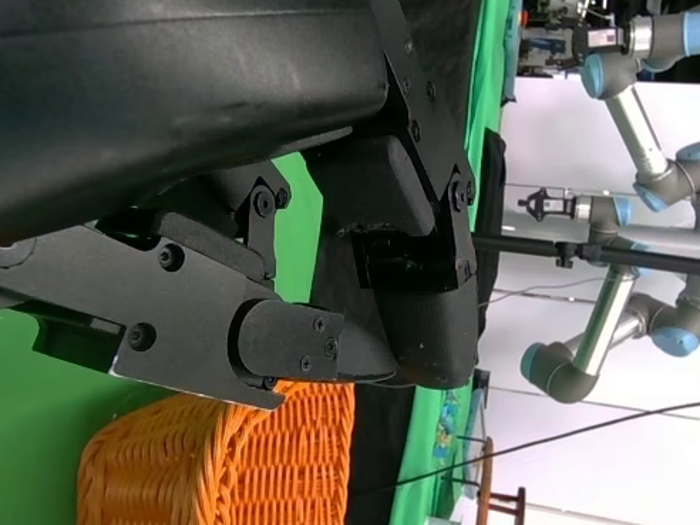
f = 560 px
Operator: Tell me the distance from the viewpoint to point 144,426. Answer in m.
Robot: about 0.27 m
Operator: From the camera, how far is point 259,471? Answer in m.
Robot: about 0.39 m
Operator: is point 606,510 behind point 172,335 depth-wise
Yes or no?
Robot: yes
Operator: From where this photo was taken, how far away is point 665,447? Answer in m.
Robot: about 1.97 m
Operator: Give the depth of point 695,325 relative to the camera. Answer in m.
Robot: about 1.62 m
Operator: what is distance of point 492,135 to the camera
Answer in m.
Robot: about 1.20 m
